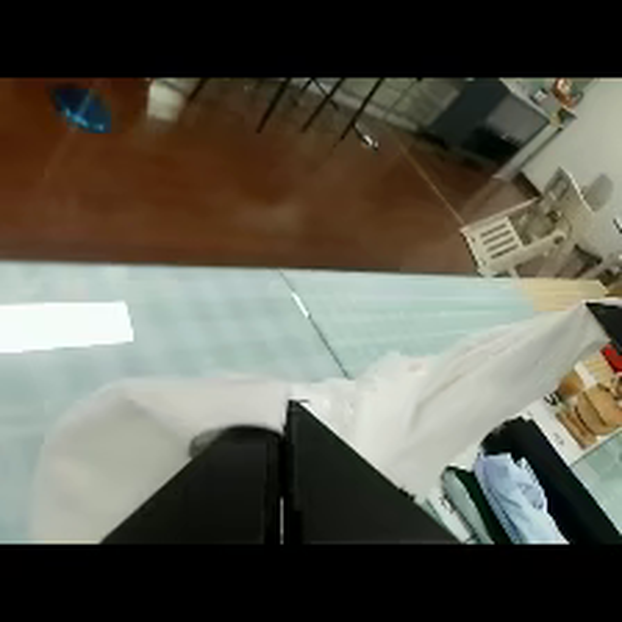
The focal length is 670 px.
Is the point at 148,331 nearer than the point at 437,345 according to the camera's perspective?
Yes

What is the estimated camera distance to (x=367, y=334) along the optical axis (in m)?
1.204

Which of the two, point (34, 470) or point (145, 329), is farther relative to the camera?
point (145, 329)

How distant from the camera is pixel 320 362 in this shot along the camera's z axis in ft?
3.423

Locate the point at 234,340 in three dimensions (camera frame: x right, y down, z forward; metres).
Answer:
(-0.077, 0.026, 0.939)

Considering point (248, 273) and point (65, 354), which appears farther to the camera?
point (248, 273)

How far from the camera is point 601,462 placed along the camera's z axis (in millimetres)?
1480

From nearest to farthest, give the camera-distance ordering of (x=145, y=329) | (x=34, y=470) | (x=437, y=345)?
(x=34, y=470), (x=145, y=329), (x=437, y=345)

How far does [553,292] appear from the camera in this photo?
7.240 feet

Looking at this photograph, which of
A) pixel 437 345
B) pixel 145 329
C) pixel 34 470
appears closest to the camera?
pixel 34 470

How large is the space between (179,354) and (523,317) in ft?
4.133

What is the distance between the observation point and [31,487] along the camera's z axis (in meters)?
0.609

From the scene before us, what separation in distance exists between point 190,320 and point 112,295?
116 millimetres

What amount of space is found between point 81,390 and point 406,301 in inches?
33.36

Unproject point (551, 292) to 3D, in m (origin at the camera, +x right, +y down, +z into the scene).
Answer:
(0.858, -0.094, 2.188)

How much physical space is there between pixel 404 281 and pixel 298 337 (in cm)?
48.9

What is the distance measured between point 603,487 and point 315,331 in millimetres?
770

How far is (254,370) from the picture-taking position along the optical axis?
92.3 cm

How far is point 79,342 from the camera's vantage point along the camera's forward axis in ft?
2.461

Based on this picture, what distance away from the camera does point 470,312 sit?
5.259ft

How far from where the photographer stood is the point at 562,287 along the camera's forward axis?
7.604ft

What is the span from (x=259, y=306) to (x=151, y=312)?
21.6 centimetres

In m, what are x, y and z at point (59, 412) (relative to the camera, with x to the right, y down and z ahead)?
(-0.234, 0.092, 0.677)
